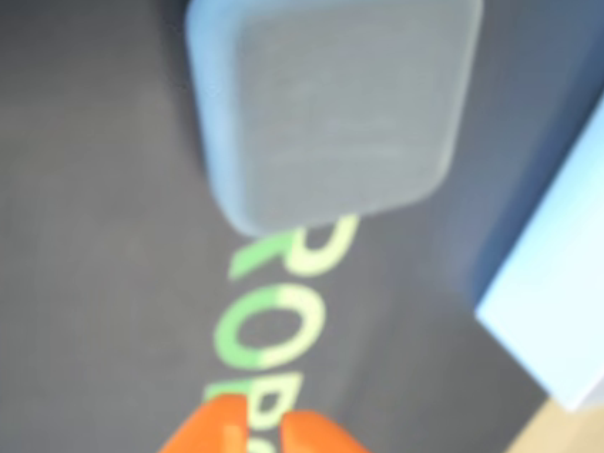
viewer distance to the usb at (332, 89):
11.3 cm.
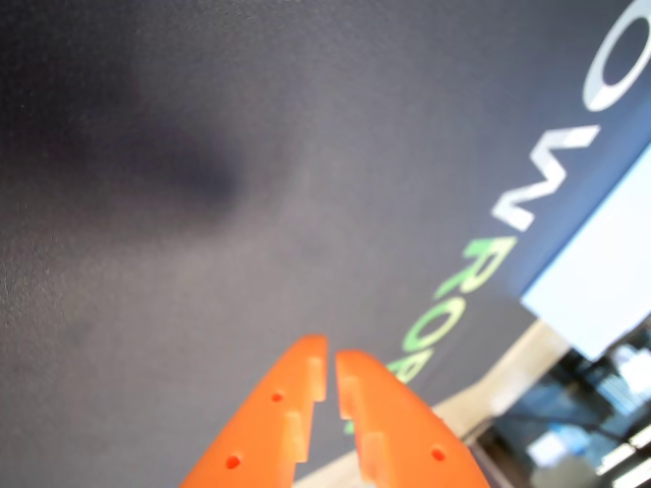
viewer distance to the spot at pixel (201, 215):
12.7 cm.
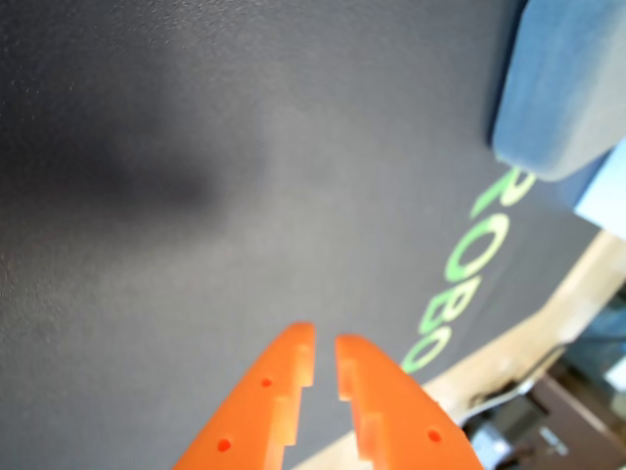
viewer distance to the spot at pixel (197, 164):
11.5 cm.
